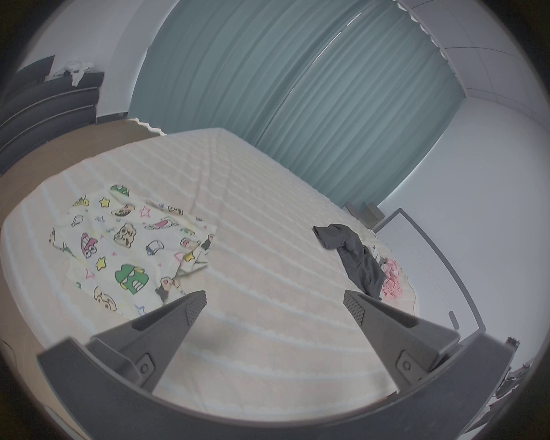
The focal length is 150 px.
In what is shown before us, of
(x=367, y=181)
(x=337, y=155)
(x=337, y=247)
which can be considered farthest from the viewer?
(x=367, y=181)

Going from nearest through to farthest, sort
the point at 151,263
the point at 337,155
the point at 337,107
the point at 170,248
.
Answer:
the point at 151,263 < the point at 170,248 < the point at 337,107 < the point at 337,155

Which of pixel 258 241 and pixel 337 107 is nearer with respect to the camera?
pixel 258 241

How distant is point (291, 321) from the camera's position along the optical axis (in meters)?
0.31

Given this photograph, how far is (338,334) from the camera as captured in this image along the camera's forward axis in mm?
347

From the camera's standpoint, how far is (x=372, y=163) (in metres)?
1.44

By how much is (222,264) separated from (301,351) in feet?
0.89

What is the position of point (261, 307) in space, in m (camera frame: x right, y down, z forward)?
(-0.030, 0.193, 0.300)

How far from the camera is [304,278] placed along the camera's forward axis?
0.44 m

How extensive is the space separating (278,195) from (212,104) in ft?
4.14

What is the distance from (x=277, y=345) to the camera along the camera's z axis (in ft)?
0.82

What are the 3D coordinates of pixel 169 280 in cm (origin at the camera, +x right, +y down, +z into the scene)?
(-15.8, 8.9, 18.4)

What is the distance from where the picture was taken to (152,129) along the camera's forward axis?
1.24 metres

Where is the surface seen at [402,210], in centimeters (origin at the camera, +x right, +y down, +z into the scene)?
(145.9, -11.4, 137.7)

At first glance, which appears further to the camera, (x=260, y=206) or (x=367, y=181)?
(x=367, y=181)

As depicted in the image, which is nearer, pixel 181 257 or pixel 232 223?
pixel 181 257

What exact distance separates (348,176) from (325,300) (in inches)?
60.16

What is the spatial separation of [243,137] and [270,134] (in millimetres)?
265

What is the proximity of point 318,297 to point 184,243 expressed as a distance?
40.0 centimetres

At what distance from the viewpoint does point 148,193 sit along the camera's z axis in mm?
315

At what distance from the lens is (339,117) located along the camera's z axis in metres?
1.19

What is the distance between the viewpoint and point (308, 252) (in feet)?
1.83

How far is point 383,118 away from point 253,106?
4.345 ft
